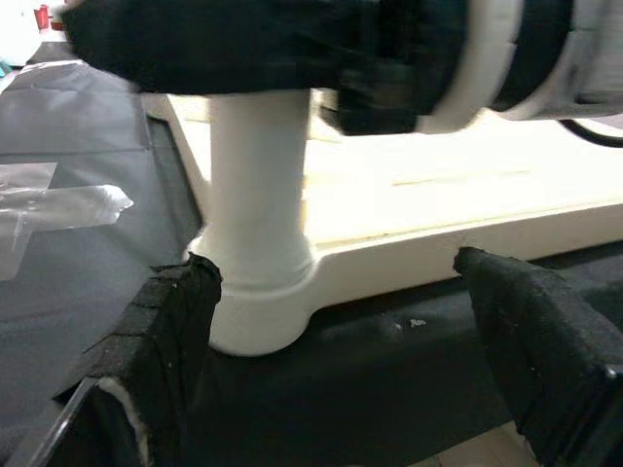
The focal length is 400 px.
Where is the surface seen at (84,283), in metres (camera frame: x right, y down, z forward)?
(-0.119, 0.026, 0.203)

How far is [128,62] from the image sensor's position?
0.084m

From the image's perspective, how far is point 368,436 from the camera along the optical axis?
0.197 m

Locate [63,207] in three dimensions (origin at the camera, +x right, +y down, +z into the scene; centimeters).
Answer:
(-16.6, -1.7, 26.2)

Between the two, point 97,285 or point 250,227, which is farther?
point 97,285

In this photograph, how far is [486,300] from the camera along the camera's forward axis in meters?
0.090

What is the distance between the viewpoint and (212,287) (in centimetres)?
9.9

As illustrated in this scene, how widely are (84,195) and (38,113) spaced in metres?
0.202

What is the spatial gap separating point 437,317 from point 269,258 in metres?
0.104

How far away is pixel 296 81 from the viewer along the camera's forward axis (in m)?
0.093

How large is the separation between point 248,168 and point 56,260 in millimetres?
150

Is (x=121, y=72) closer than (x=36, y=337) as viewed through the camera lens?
Yes

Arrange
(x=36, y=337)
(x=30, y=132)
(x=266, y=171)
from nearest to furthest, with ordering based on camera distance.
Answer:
(x=266, y=171) → (x=36, y=337) → (x=30, y=132)

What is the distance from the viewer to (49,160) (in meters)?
0.319

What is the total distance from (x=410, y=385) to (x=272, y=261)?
9.8cm

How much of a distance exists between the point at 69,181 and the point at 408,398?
27.6 cm

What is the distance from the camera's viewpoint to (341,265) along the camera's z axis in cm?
19.2

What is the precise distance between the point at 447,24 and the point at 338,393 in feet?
0.494

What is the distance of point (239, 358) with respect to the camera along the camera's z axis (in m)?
0.175

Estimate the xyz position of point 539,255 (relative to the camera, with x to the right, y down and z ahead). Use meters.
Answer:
(0.139, 0.014, 0.244)

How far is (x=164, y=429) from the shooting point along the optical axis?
70mm

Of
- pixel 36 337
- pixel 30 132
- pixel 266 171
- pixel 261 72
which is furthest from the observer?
pixel 30 132

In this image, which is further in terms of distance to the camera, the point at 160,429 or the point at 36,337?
the point at 36,337
